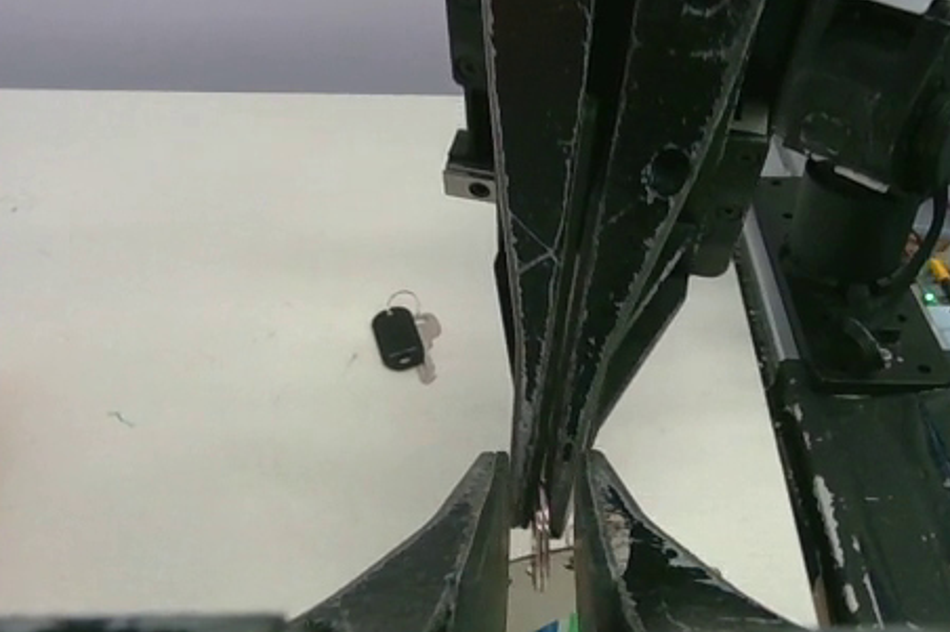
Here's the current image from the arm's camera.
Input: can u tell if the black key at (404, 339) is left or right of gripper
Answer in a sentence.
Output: In the photo, the black key at (404, 339) is found to the left of the gripper.
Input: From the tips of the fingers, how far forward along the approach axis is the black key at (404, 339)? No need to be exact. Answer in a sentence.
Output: Along the tool axis, the black key at (404, 339) sits beyond the tool tip by 20 cm.
